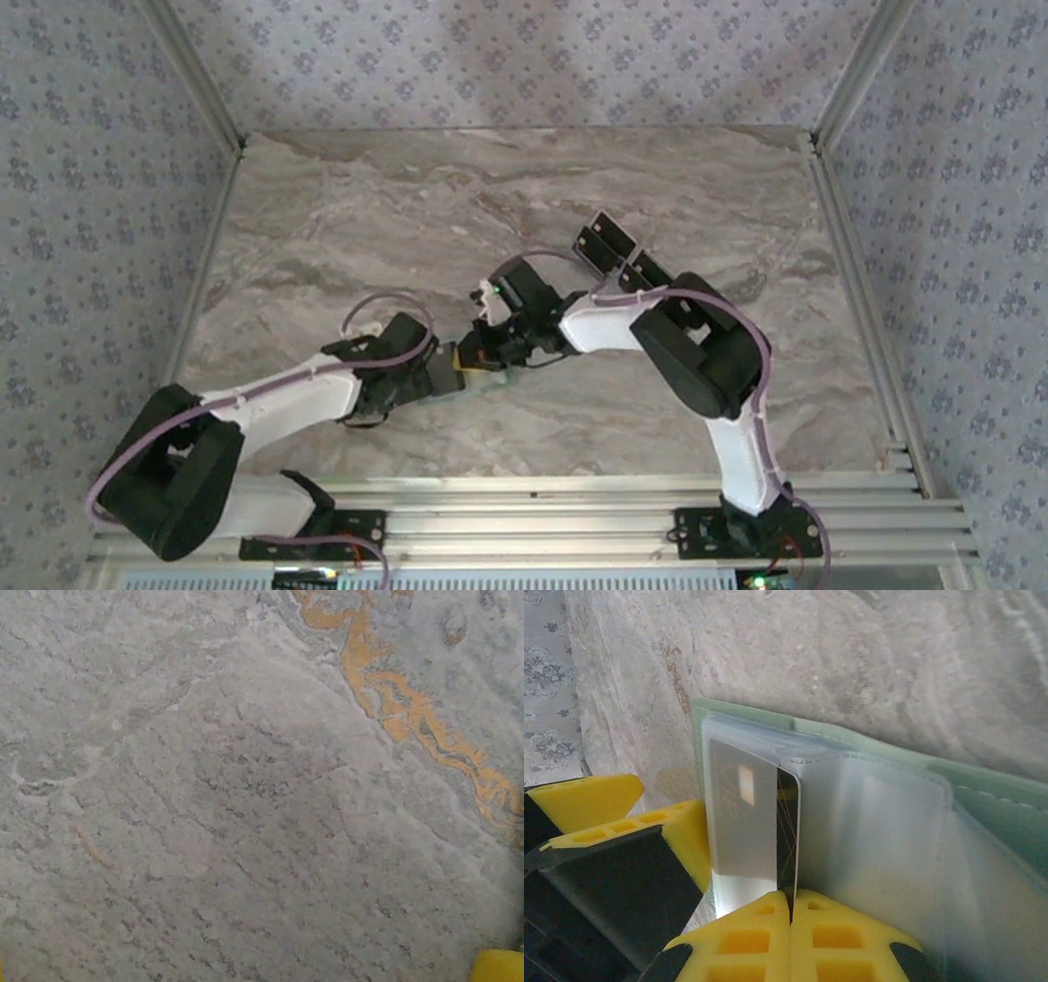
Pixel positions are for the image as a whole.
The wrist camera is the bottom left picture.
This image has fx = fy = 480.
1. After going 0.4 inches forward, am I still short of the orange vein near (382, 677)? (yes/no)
yes
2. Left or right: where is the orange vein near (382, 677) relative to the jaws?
right
